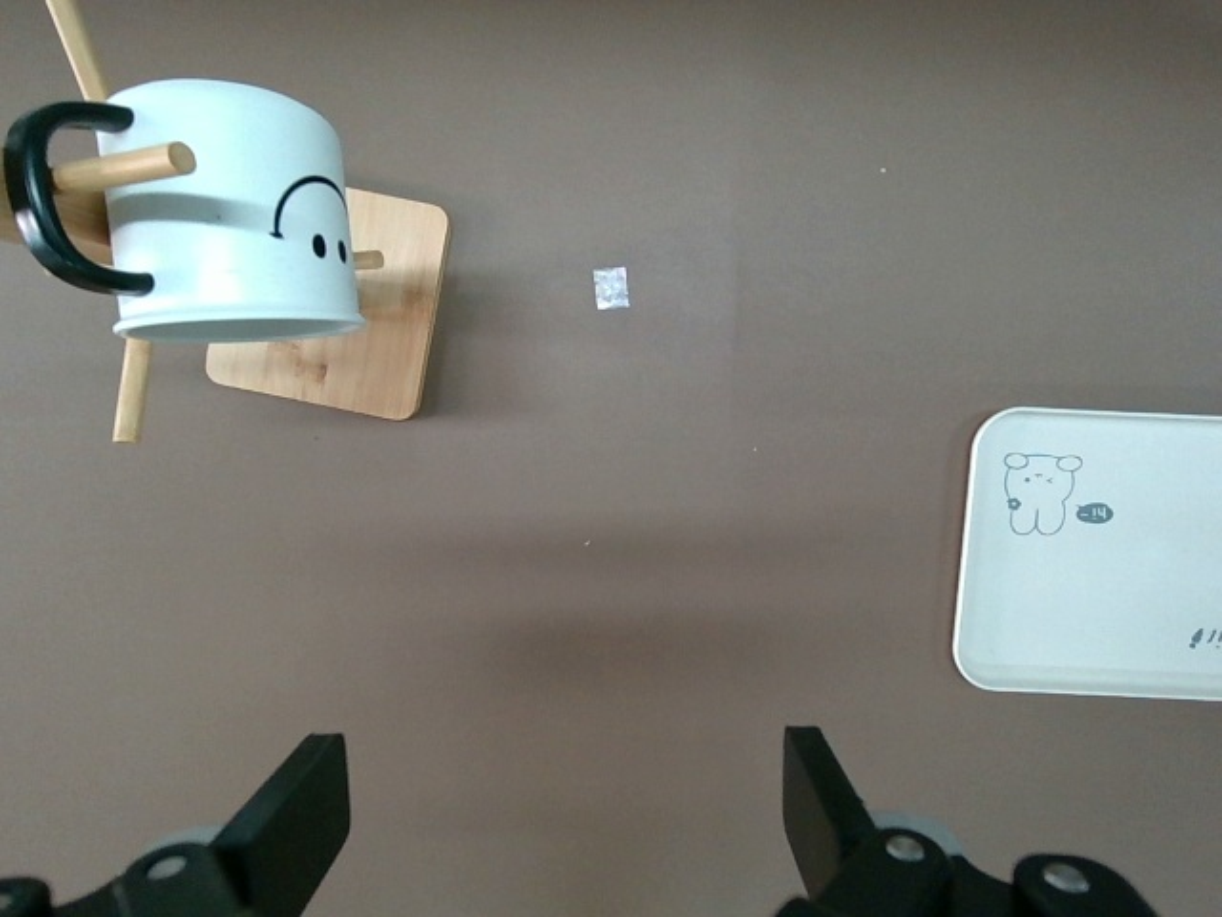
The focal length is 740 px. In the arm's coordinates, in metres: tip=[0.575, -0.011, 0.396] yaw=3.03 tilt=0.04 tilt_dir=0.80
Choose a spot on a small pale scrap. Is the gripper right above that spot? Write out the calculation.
Small pale scrap: at (608, 277)
Spot straight below the gripper: (617, 484)
Error right in the image: about -0.003 m
Error up in the image: about 0.156 m
Image right, in the arm's axes = (cos(yaw), sin(yaw)) = (cos(3.03), sin(3.03)) = (-0.994, 0.111)
Image up, in the arm's axes = (-sin(yaw), cos(yaw)) = (-0.111, -0.994)
Move = error right * image right + error up * image up = -0.003 * (-0.994, 0.111) + 0.156 * (-0.111, -0.994) = (-0.014, -0.155) m
New position = tip + move = (0.575, -0.011) + (-0.014, -0.155) = (0.561, -0.166) m
Length of the move = sqrt((-0.014)^2 + (-0.155)^2) = 0.156 m
Lined up (within 0.02 m)? 0.156 >= 0.02, so no
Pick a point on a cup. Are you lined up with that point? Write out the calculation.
Cup: at (231, 249)
Spot straight below the gripper: (617, 484)
Error right in the image: about -0.133 m
Error up in the image: about 0.132 m
Image right, in the arm's axes = (cos(yaw), sin(yaw)) = (cos(3.03), sin(3.03)) = (-0.994, 0.111)
Image up, in the arm's axes = (-sin(yaw), cos(yaw)) = (-0.111, -0.994)
Move = error right * image right + error up * image up = -0.133 * (-0.994, 0.111) + 0.132 * (-0.111, -0.994) = (0.118, -0.146) m
New position = tip + move = (0.575, -0.011) + (0.118, -0.146) = (0.693, -0.157) m
Length of the move = sqrt(0.118^2 + (-0.146)^2) = 0.188 m
Lined up (within 0.02 m)? 0.188 >= 0.02, so no
